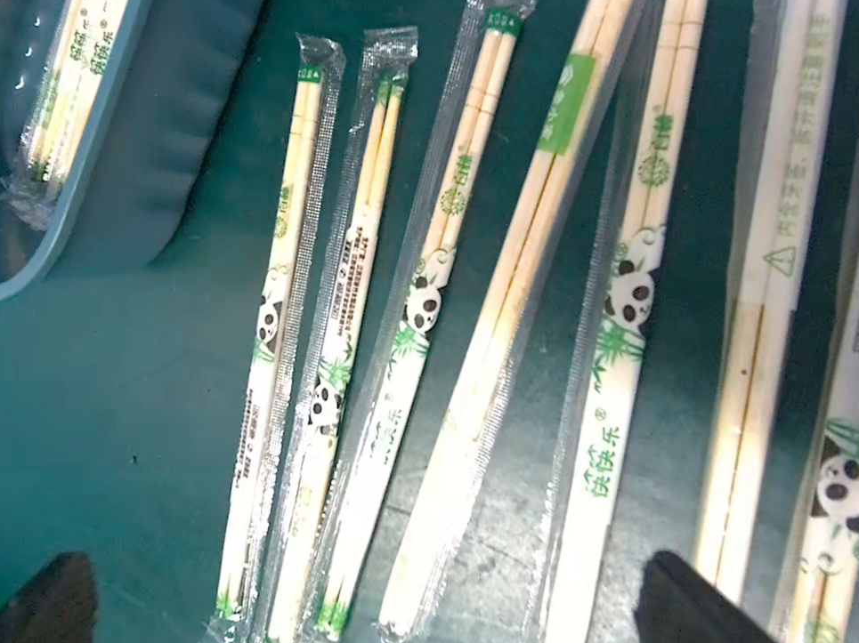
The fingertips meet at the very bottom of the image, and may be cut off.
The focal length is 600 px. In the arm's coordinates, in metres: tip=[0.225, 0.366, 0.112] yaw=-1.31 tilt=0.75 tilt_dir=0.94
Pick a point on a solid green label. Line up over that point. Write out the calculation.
Solid green label: pixel (581, 63)
Where the gripper would land: (523, 478)
Offset right in the image ~ 0.021 m
Offset up in the image ~ 0.114 m
Image right, in the arm's axes = (cos(yaw), sin(yaw)) = (cos(-1.31), sin(-1.31)) = (0.258, -0.966)
Image up, in the arm's axes = (-sin(yaw), cos(yaw)) = (0.966, 0.258)
Move = offset right * image right + offset up * image up = 0.021 * (0.258, -0.966) + 0.114 * (0.966, 0.258) = (0.116, 0.009) m
Goal = tip + move = (0.225, 0.366) + (0.116, 0.009) = (0.341, 0.375) m
Length of the move = sqrt(0.116**2 + 0.009**2) = 0.116 m
Lined up before the move (within 0.02 m)? 0.116 >= 0.02, so no
